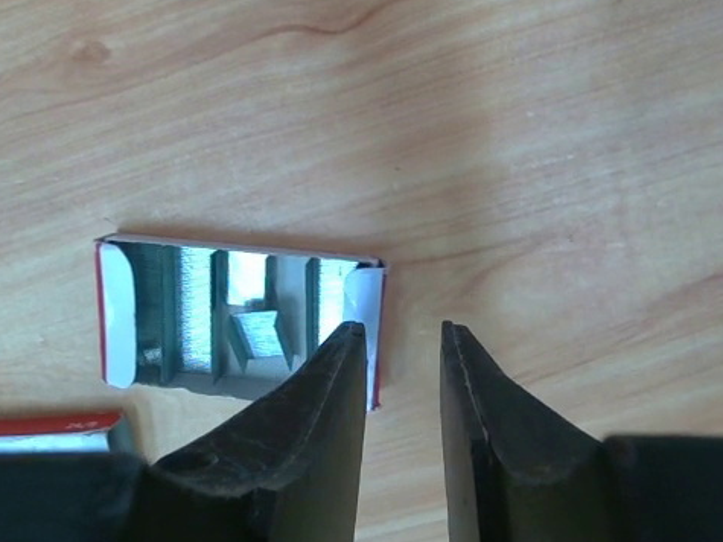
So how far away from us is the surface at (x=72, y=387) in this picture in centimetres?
18.4 centimetres

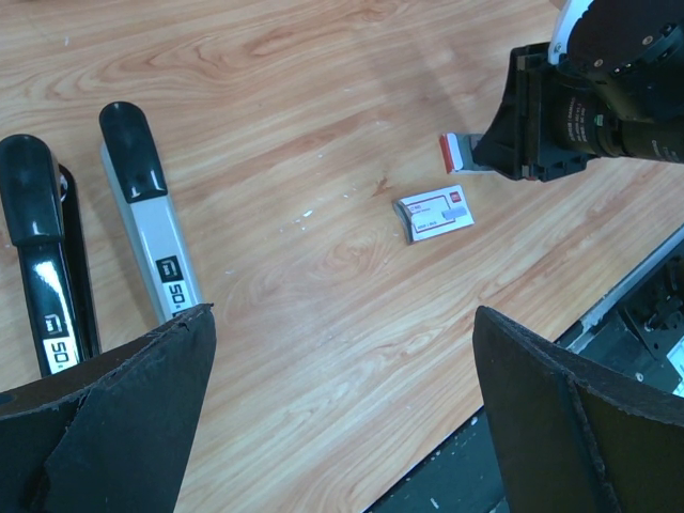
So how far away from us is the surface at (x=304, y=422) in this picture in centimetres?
33.1 centimetres

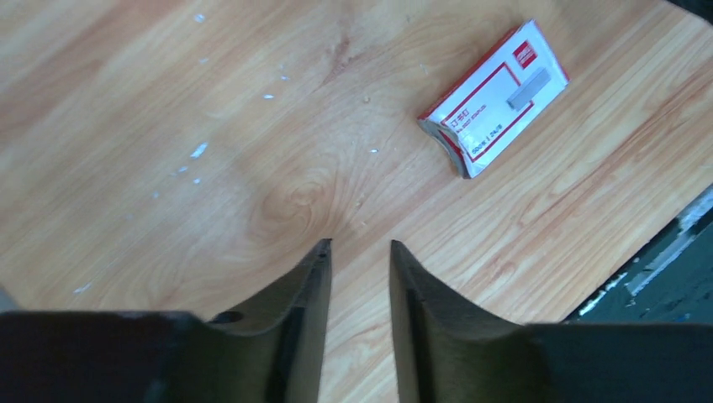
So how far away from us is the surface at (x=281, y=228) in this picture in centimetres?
17.3 centimetres

